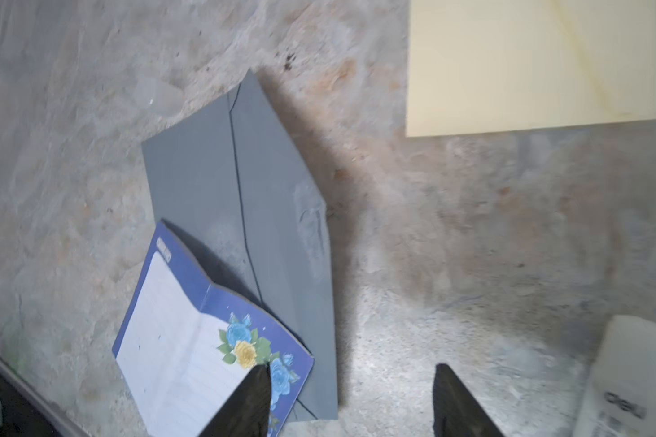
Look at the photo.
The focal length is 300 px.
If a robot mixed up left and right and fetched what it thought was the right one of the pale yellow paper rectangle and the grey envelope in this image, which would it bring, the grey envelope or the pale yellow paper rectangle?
the grey envelope
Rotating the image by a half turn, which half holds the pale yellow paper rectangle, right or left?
left
